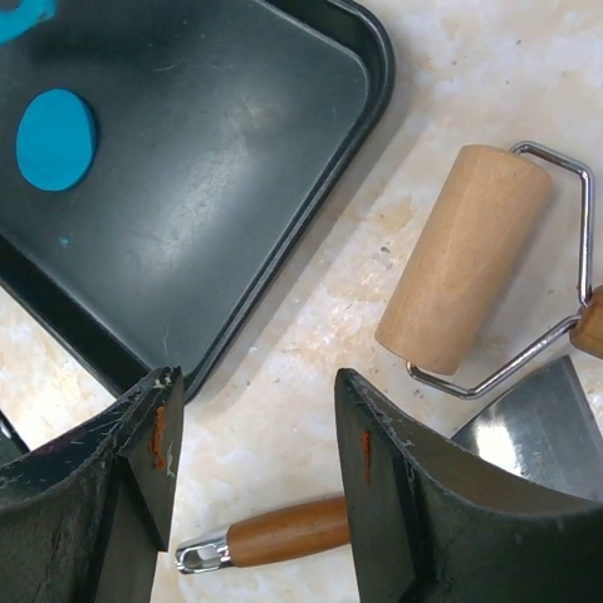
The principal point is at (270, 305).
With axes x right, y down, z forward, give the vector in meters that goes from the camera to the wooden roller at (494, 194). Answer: (0.090, -0.045, 0.218)
